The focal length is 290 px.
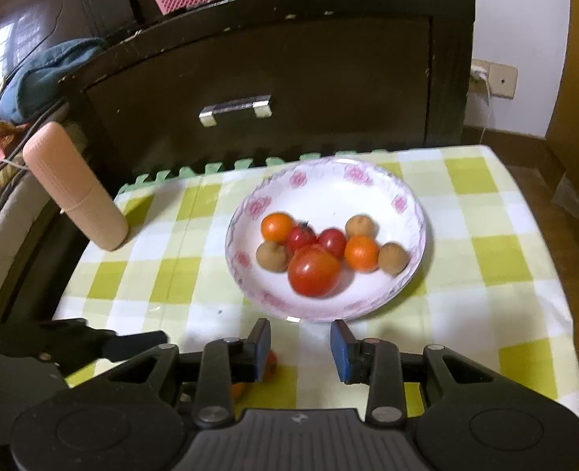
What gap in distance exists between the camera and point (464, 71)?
0.796 feet

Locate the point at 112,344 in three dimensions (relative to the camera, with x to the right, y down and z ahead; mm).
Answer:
(-120, 71, 164)

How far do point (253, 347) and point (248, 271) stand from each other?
0.540 feet

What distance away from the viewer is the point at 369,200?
29.2cm

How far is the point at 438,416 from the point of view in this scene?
4.9 cm

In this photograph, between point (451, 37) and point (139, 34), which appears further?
point (139, 34)

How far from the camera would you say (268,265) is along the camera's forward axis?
25.8 cm

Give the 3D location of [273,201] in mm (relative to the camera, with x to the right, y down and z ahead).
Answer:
(-17, -36, 314)

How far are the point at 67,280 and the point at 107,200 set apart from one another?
144mm

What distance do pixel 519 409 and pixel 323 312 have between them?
18.6 centimetres

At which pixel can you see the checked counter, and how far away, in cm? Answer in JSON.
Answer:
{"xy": [495, 260], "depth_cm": 22.9}

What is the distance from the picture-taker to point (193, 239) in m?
0.33

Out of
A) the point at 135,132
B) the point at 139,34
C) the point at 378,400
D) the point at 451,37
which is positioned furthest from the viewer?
the point at 135,132

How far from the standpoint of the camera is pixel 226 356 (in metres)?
0.08

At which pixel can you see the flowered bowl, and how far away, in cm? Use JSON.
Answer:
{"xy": [412, 236], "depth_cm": 24.1}

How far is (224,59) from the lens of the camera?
285 mm

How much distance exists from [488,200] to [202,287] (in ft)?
1.04

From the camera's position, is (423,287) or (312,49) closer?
(423,287)

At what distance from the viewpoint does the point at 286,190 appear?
1.041 feet
